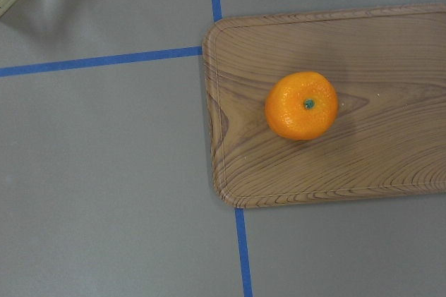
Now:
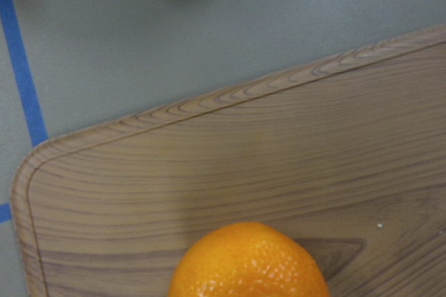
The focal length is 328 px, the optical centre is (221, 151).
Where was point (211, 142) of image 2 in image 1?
[307, 36]
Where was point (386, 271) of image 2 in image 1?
[375, 115]
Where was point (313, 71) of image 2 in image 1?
[366, 12]
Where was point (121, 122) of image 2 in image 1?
[264, 17]
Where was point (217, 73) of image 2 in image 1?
[316, 2]
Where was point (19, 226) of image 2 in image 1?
[207, 55]
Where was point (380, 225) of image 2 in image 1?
[378, 94]
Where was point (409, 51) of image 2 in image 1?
[418, 13]
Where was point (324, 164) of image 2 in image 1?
[360, 60]
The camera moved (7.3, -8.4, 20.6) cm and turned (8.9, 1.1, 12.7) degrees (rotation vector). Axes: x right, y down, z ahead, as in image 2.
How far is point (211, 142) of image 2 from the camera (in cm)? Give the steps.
In image 1: (307, 36)
Lens distortion: small
Corrected for the turn = (307, 36) rotated by (-8.9, -1.1, -12.7) degrees = (276, 76)
Parallax in y = 76 − 142 = -66 px
Pixels from centre = 76 − 151 = -75 px
Depth = (focal length × move down − pixels from centre × move ahead) / parallax = (328 × (-8.4) − (-75) × 20.6) / (-66) = (-2755.2 − (-1545)) / (-66) = -1210.2 / (-66) = 18.3 cm
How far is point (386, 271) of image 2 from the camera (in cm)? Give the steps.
In image 1: (375, 115)
Lens distortion: small
Corrected for the turn = (375, 115) rotated by (-8.9, -1.1, -12.7) degrees = (360, 134)
Parallax in y = 134 − 271 = -137 px
Pixels from centre = 134 − 151 = -17 px
Depth = (focal length × move down − pixels from centre × move ahead) / parallax = (328 × (-8.4) − (-17) × 20.6) / (-137) = (-2755.2 − (-350.2)) / (-137) = -2405 / (-137) = 17.6 cm
